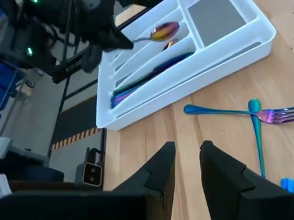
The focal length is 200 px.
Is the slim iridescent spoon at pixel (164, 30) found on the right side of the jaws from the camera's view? No.
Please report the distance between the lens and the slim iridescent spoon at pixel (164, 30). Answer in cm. 47.4
